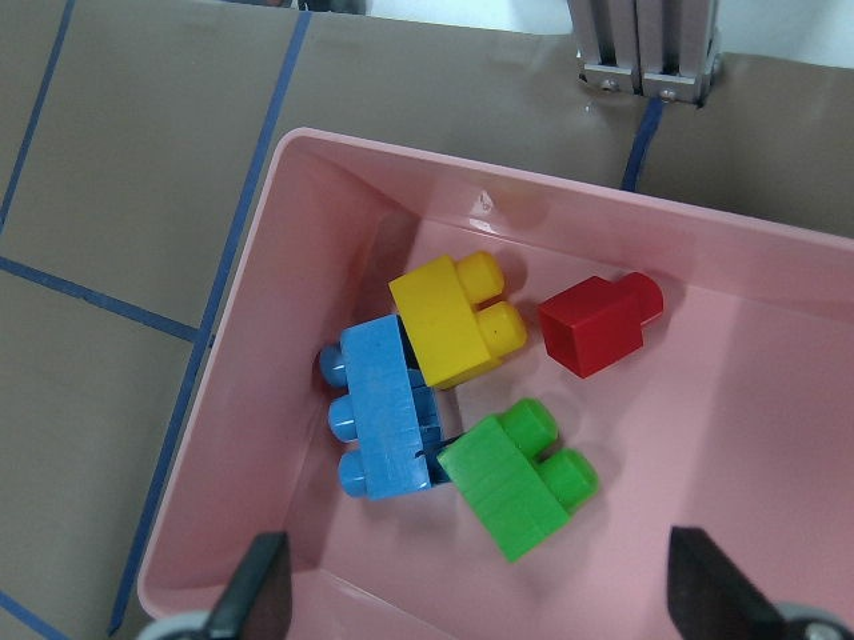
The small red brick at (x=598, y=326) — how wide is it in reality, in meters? Roughly 0.044 meters
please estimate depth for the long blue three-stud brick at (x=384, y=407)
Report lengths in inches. Roughly 13.1 inches
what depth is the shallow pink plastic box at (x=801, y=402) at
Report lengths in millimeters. Roughly 295 millimeters
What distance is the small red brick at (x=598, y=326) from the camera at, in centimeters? Roughly 29.0 centimeters
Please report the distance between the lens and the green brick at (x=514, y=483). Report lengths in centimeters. Roughly 30.3 centimeters
